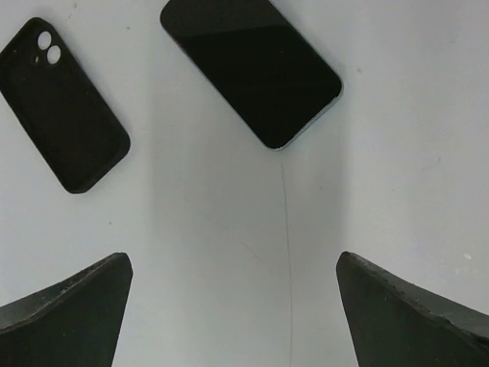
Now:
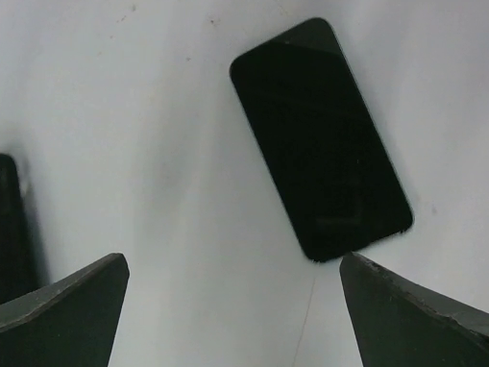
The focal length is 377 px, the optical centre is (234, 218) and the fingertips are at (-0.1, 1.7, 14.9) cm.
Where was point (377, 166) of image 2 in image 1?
[299, 52]
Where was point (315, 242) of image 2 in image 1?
[272, 133]
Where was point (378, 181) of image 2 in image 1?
[304, 63]
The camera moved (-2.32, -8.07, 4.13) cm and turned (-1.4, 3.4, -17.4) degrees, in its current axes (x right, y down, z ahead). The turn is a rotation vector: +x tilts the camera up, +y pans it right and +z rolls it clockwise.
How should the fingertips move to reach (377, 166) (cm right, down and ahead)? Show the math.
In image 1: (299, 52)
Lens distortion: small
With the camera's turn undone = (299, 52) rotated by (1.4, -3.4, 17.4) degrees = (325, 67)
Parallax in y = 67 - 166 = -99 px
Pixels from centre = 67 - 218 = -151 px
Depth = (focal length * move down - pixels from centre * move ahead) / parallax = (377 * (-8.07) - (-151) * 4.13) / (-99) = (-3042.39 - (-623.63)) / (-99) = -2418.76 / (-99) = 24.4 cm
Right of the camera = (x - centre x) * depth / focal length = (377 - 234) * 24.4 / 377 = 9.3 cm
Down from the camera = (y - centre y) * depth / focal length = (166 - 218) * 24.4 / 377 = -3.4 cm
From the fingertips = (right, down, depth) - fingertips = (9.3, -3.4, 24.4) - (-0.1, 1.7, 14.9) = (9.4, -5.1, 9.5) cm
Would the fingertips close on that exact spot? no
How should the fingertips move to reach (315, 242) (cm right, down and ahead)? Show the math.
In image 1: (272, 133)
Lens distortion: small
With the camera's turn undone = (272, 133) rotated by (1.4, -3.4, 17.4) degrees = (275, 136)
Parallax in y = 136 - 242 = -106 px
Pixels from centre = 136 - 218 = -82 px
Depth = (focal length * move down - pixels from centre * move ahead) / parallax = (377 * (-8.07) - (-82) * 4.13) / (-106) = (-3042.39 - (-338.66)) / (-106) = -2703.73 / (-106) = 25.5 cm
Right of the camera = (x - centre x) * depth / focal length = (315 - 234) * 25.5 / 377 = 5.5 cm
Down from the camera = (y - centre y) * depth / focal length = (242 - 218) * 25.5 / 377 = 1.6 cm
From the fingertips = (right, down, depth) - fingertips = (5.5, 1.6, 25.5) - (-0.1, 1.7, 14.9) = (5.6, -0.1, 10.6) cm
Would the fingertips close on that exact spot? no
